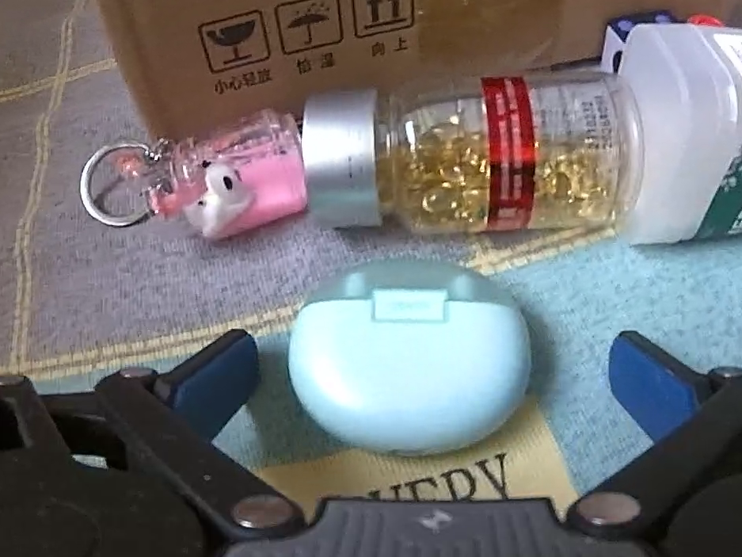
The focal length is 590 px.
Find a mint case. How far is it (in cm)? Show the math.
Position in the image: (407, 366)
Edges: (287, 357), (531, 357)
Span in pixels = 531 - 287 = 244 px
Real span: about 5.8 cm
Distance = focal length * real span / span in pixels = 590 * 5.8 / 244 = 14.0 cm
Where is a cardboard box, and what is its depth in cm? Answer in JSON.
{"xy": [442, 14], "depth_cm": 18.8}
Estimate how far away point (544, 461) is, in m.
0.135
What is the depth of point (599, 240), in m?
0.179
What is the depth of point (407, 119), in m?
0.153
